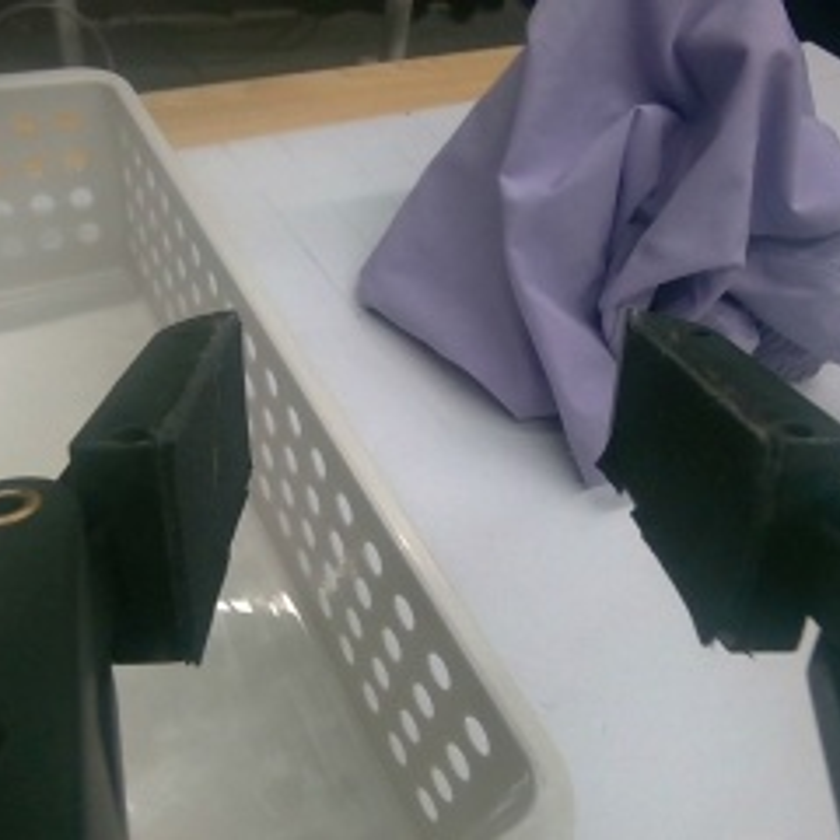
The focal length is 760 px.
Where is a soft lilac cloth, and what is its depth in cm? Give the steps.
Location: (642, 183)
Opposite edges: (395, 321), (825, 127)
Size in pixels = √((825 - 395)² + (321 - 127)²) = 472 px
Real size ≈ 18.1 cm
Depth = focal length × real size / size in pixels = 760 × 18.1 / 472 = 29.1 cm
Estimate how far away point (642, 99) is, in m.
0.289
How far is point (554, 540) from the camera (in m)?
0.269
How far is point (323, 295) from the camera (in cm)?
34.0
